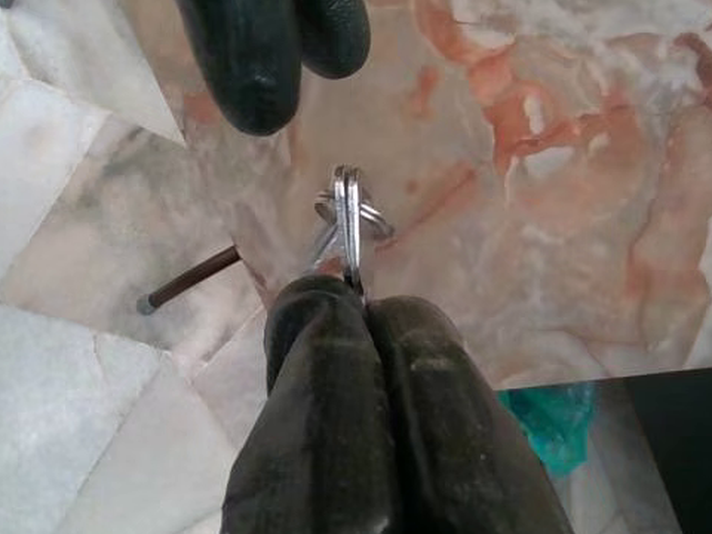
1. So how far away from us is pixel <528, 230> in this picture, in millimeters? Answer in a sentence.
Pixel <528, 230> sits about 399 mm away.
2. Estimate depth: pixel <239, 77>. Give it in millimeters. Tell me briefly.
110 mm from the camera.
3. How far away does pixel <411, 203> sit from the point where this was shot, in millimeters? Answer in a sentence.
It's 462 mm away.
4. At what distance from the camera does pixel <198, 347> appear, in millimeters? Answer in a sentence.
That's 845 mm.
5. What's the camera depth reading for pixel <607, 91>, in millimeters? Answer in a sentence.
That's 334 mm.
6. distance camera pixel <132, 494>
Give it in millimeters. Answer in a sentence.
It's roughly 756 mm from the lens.
